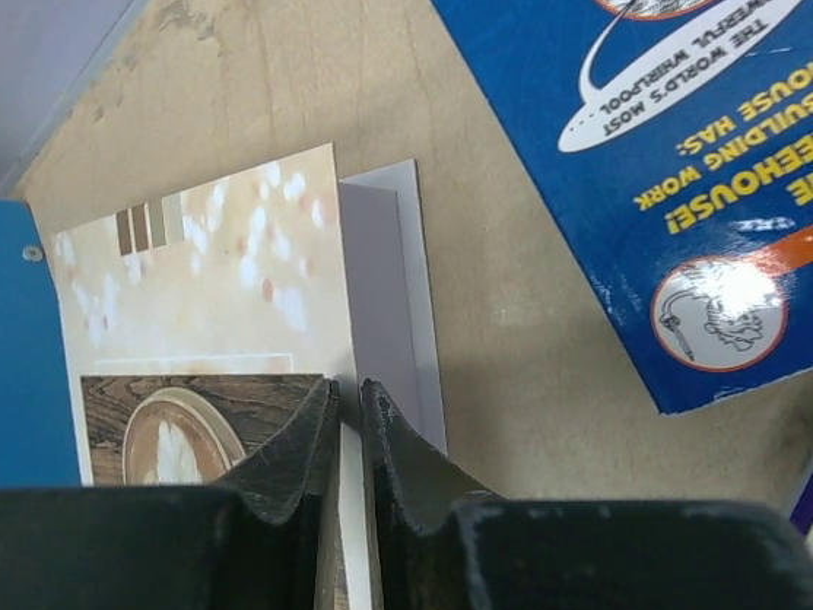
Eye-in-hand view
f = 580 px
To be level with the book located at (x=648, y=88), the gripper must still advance 34 mm.
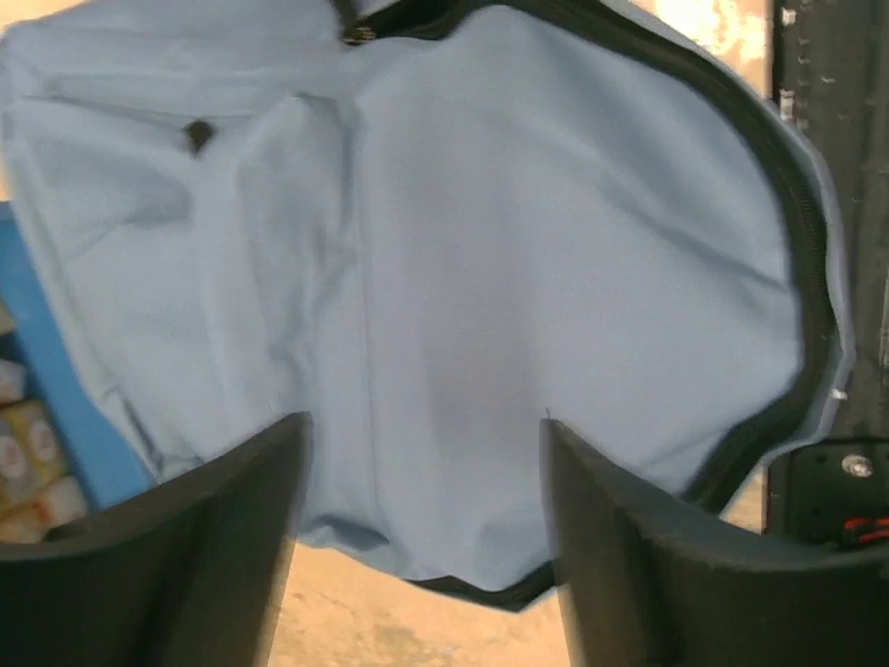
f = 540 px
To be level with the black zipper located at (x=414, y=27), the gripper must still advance 139 mm.
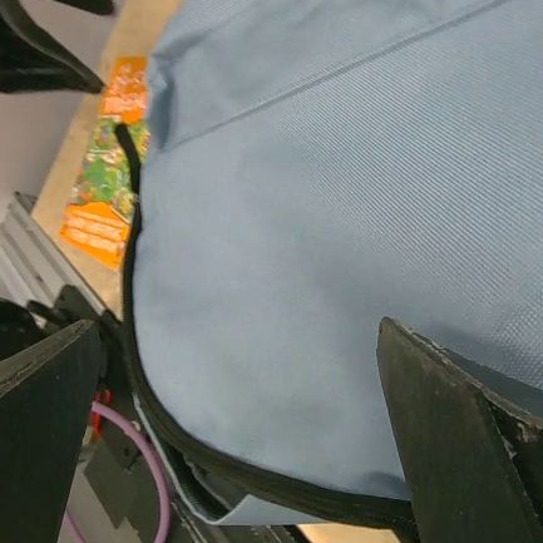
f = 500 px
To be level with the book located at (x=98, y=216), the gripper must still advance 261 mm.
